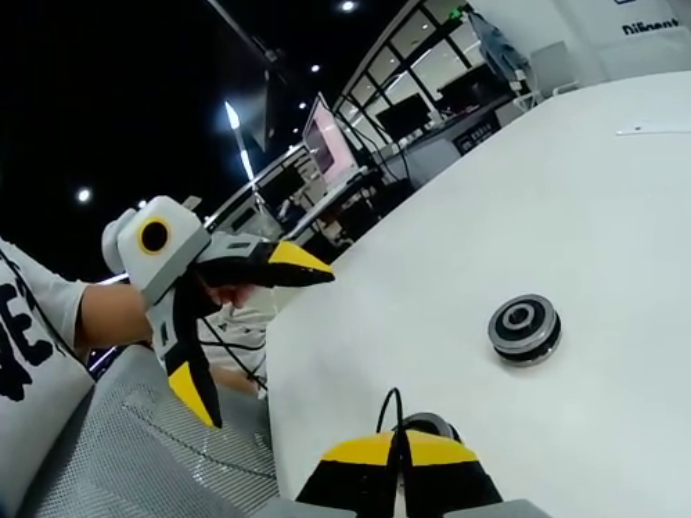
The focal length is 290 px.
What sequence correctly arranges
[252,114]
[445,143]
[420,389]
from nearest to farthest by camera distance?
[420,389], [252,114], [445,143]

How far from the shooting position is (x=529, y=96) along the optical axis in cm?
173.8

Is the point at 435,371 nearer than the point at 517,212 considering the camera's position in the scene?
Yes

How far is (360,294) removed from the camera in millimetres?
386

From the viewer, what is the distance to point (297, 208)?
391.2 centimetres

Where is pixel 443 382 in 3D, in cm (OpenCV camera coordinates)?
(6.1, 7.8, 16.7)

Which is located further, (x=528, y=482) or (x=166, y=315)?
(x=166, y=315)

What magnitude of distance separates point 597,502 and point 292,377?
1.041ft

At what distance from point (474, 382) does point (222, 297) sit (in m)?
0.233

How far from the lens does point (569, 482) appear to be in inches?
2.54

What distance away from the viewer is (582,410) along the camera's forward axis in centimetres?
8.6

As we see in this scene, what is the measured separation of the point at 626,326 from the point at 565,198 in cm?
18.3

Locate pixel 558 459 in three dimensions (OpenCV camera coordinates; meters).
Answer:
(0.087, 0.083, 0.077)

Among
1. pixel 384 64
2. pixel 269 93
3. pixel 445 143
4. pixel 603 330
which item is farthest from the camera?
pixel 384 64

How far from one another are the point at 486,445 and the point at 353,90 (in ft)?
18.254

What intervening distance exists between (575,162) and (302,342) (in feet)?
1.437

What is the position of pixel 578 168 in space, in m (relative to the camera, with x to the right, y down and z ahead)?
(0.270, -0.122, 0.260)

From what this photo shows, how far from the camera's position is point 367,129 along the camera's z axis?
470.0cm

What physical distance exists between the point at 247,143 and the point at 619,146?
488.6 cm

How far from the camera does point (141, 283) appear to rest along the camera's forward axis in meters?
0.192

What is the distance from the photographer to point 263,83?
0.584 meters

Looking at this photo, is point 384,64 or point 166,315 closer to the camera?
point 166,315

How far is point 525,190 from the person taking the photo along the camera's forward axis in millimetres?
309
